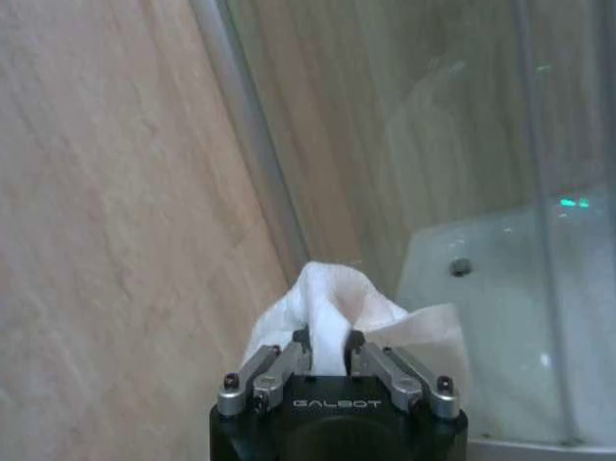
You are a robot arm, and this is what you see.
Now determine: pixel <580, 334> or pixel <575, 31>, which is farther from the camera?
=> pixel <580, 334>
Of pixel <17, 206> and pixel <567, 153>, which has the smaller depth?
=> pixel <17, 206>
How much distance separates the camera from pixel <221, 175> (cm)? Leave out the unit.
=> 44.6
please estimate depth for pixel <515, 70>
Give it in cm. Leave out the unit.
=> 34.7
Distance of pixel <580, 334> relative to pixel <221, 175> (cm)? Leave out the unit.
=> 49.5
Estimate the real-world distance between pixel <575, 31> and pixel <515, 70>. Give it in cm. Leave out the unit.
=> 5.5
